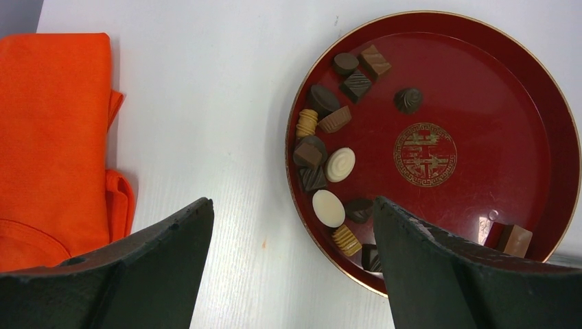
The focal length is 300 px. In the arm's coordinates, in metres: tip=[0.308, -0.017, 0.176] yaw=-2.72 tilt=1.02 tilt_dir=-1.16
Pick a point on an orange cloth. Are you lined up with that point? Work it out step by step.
Orange cloth: pixel (48, 137)
Spot straight below the gripper: (291, 204)
Offset right in the picture ≈ -0.241 m
Offset up in the picture ≈ 0.068 m
Picture right, in the arm's axes = (cos(yaw), sin(yaw)) = (cos(-2.72), sin(-2.72)) = (-0.912, -0.409)
Picture up, in the arm's axes = (-sin(yaw), cos(yaw)) = (0.409, -0.912)
Move = offset right × picture right + offset up × picture up = -0.241 × (-0.912, -0.409) + 0.068 × (0.409, -0.912) = (0.248, 0.037) m
New position = tip + move = (0.308, -0.017) + (0.248, 0.037) = (0.556, 0.020) m
Distance to move = √(0.248² + 0.037²) = 0.251 m
Lined up (within 0.02 m)? 0.251 ≥ 0.02, so no
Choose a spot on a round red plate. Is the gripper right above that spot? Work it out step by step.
Round red plate: pixel (494, 89)
Spot straight below the gripper: (291, 204)
Offset right in the picture ≈ 0.228 m
Offset up in the picture ≈ 0.126 m
Picture right, in the arm's axes = (cos(yaw), sin(yaw)) = (cos(-2.72), sin(-2.72)) = (-0.912, -0.409)
Picture up, in the arm's axes = (-sin(yaw), cos(yaw)) = (0.409, -0.912)
Move = offset right × picture right + offset up × picture up = 0.228 × (-0.912, -0.409) + 0.126 × (0.409, -0.912) = (-0.156, -0.208) m
New position = tip + move = (0.308, -0.017) + (-0.156, -0.208) = (0.152, -0.225) m
Distance to move = √((-0.156)² + (-0.208)²) = 0.260 m
Lined up (within 0.02 m)? 0.260 ≥ 0.02, so no
